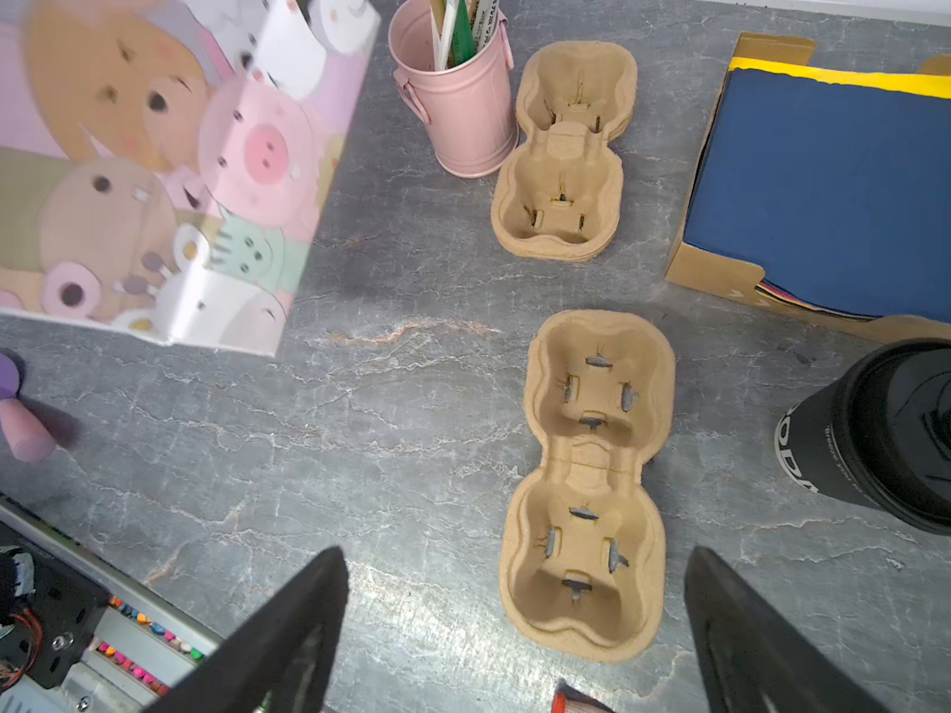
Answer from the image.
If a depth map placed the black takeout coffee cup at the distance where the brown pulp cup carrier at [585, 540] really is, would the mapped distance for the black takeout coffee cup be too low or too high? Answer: Too high.
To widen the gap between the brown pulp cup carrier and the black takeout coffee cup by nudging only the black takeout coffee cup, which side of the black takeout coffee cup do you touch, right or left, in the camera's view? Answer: Left.
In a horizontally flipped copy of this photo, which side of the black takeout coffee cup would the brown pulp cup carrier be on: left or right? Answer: Right.
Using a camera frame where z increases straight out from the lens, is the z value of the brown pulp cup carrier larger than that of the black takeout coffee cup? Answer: Yes.
